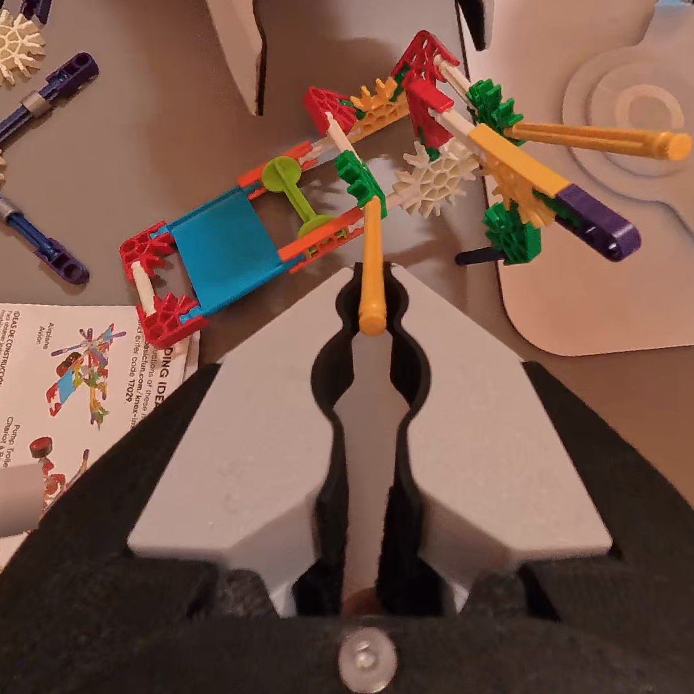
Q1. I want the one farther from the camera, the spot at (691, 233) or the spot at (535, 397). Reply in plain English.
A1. The spot at (691, 233) is further away.

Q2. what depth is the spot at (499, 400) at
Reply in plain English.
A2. Roughly 8.5 centimetres.

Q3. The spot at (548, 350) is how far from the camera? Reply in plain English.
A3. It's roughly 22.6 centimetres from the lens.

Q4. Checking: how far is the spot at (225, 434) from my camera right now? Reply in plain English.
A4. Its depth is about 8.1 centimetres.

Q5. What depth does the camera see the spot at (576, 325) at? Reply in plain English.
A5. It's about 22.7 centimetres away.

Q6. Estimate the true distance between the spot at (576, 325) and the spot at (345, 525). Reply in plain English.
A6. I get 13.7 centimetres.

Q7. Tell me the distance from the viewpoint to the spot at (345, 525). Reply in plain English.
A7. It's about 20.9 centimetres away.

